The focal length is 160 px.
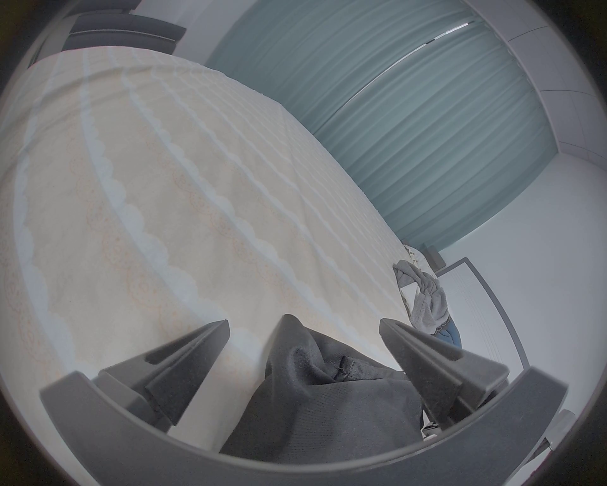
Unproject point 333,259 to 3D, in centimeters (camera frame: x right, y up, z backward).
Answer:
(4.4, -2.4, -23.5)

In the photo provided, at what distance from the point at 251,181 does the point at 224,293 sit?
146mm

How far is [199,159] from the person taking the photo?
0.15 meters

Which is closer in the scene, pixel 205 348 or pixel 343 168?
pixel 205 348

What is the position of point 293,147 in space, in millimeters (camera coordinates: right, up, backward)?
(-28, 276, -428)

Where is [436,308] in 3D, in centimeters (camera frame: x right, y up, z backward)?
(38.1, -18.5, -36.7)

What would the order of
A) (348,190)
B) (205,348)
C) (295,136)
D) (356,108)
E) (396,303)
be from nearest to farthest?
1. (205,348)
2. (396,303)
3. (295,136)
4. (348,190)
5. (356,108)

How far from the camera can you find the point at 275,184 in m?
0.23

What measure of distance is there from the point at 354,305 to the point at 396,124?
4.933 ft

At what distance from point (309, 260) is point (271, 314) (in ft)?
0.29

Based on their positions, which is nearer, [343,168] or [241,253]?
[241,253]

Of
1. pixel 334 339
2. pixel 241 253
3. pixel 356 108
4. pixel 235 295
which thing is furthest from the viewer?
pixel 356 108

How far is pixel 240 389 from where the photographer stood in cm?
7.3

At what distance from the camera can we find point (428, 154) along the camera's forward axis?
1055 millimetres

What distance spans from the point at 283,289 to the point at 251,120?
396 millimetres

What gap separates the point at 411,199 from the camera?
50.59 inches

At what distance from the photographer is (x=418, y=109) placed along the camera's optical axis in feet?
2.99

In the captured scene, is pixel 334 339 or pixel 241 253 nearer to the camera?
pixel 241 253

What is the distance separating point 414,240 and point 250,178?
1739 millimetres

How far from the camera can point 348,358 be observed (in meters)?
0.13

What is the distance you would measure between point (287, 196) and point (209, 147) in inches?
4.99

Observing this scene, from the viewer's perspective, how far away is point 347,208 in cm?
46.0

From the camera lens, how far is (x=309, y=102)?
1.13m
